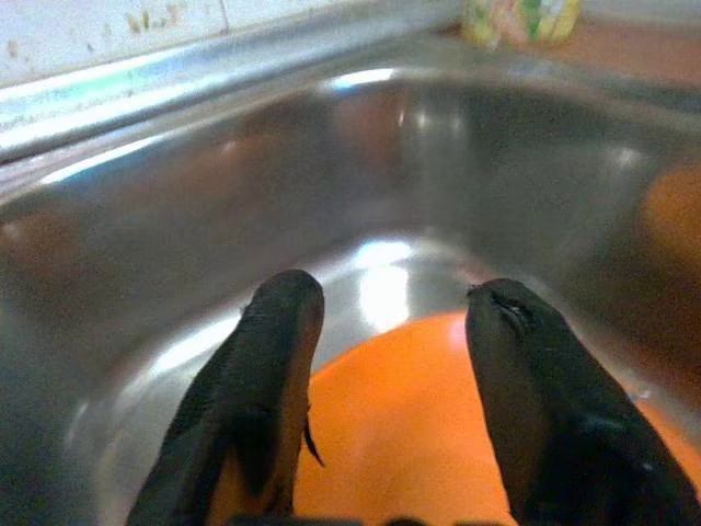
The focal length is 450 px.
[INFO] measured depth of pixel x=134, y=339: 28 cm.
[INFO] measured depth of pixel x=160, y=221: 27 cm.
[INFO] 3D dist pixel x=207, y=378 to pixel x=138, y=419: 26 cm.
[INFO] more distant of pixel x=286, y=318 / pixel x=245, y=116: Pixel x=245, y=116.
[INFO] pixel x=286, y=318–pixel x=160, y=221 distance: 22 cm.
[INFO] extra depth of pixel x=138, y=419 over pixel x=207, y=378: 21 cm.
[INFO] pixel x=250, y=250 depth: 31 cm.
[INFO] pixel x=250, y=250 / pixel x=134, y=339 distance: 9 cm.
